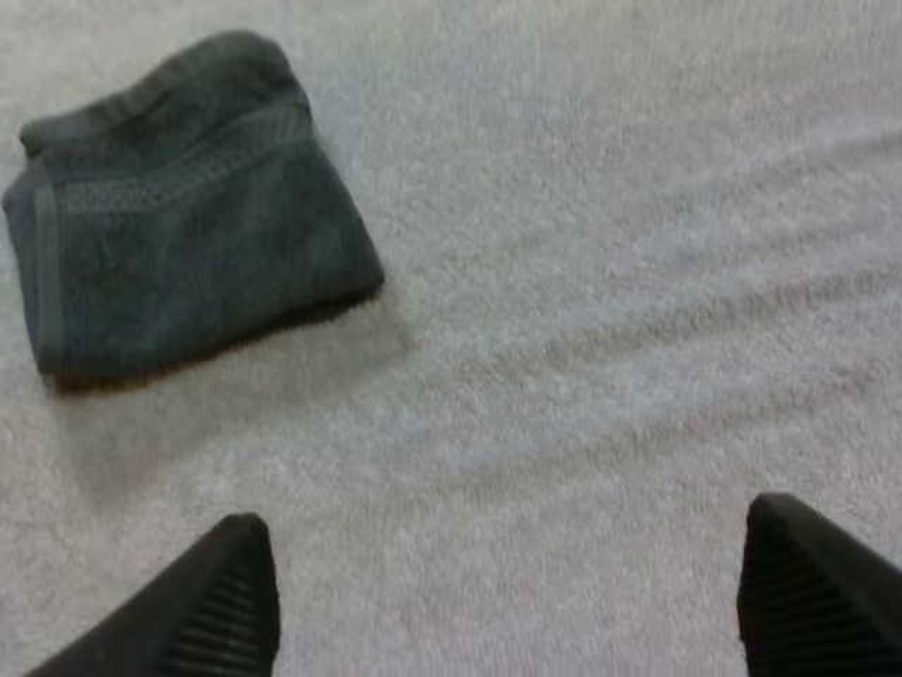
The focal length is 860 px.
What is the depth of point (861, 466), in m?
0.329
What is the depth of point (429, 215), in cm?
39.3
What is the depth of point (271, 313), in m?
0.352
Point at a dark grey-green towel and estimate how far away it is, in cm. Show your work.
Location: (183, 217)
Opposite edges: (18, 263), (323, 154)
Span in pixels = √((323 - 18)² + (263 - 154)²) = 324 px
Real span ≈ 13.7 cm
Depth = focal length · real span / span in pixels = 860 · 13.7 / 324 = 36.4 cm
